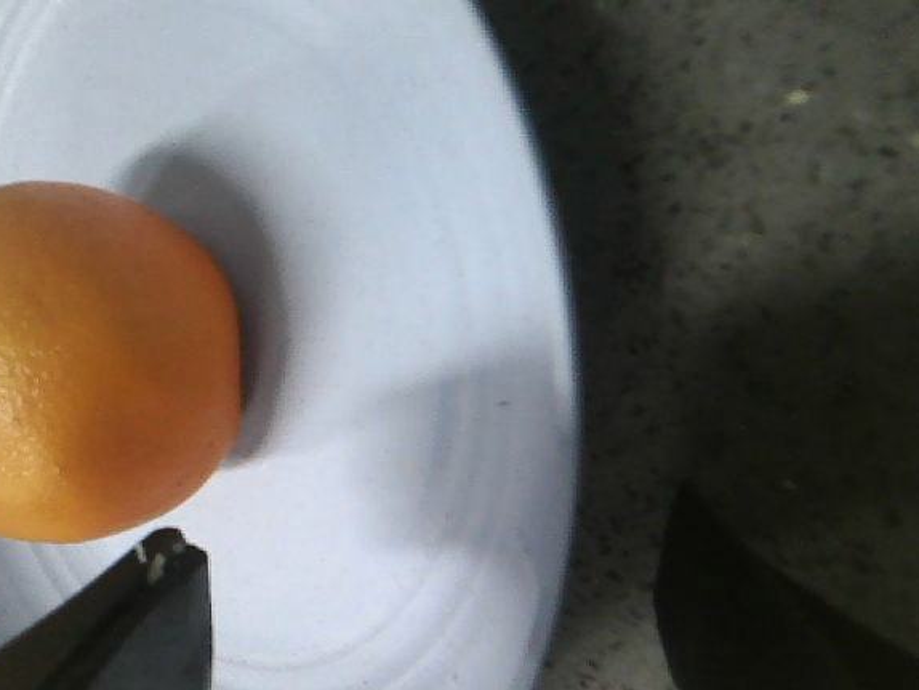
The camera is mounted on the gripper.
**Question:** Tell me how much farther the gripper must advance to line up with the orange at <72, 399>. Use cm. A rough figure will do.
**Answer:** Approx. 3 centimeters

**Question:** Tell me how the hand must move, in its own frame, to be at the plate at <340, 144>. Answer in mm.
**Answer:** Left 18 millimeters, up 57 millimeters, forward 68 millimeters

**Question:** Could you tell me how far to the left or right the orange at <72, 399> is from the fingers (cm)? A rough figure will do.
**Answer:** Left 6 centimeters

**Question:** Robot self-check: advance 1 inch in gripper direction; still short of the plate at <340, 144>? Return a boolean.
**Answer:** True

